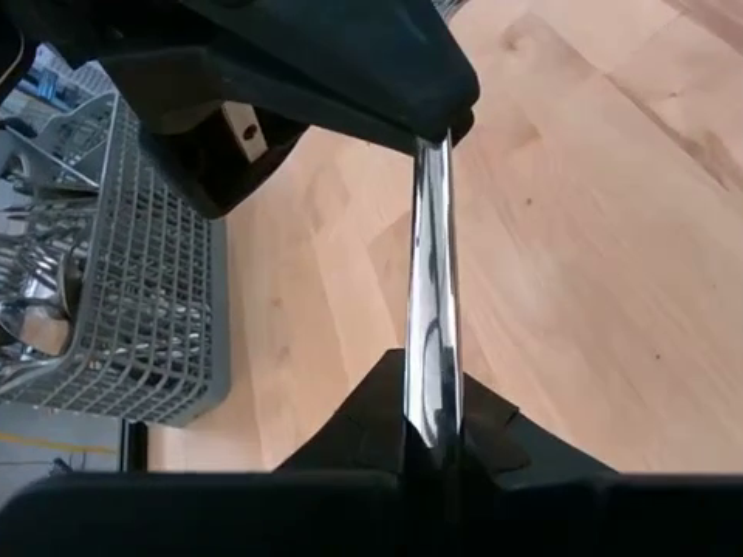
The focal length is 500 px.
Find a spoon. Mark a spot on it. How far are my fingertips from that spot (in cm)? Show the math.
Where the fingertips would meet: pixel (420, 371), depth ≈ 11.0 cm
Spoon: pixel (31, 317), depth ≈ 33.5 cm
Forward = object depth − fingertip depth = 33.5 − 11.0 = 22.5 cm
Right of the fingertips ≈ -24.1 cm
Down from the fingertips ≈ 0.4 cm
Distance = √(forward² + right² + down²) = √(22.5² + (-24.1)² + 0.4²) = 33.0 cm
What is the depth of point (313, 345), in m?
0.379
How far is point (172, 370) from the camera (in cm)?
39.2
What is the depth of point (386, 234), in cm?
37.1
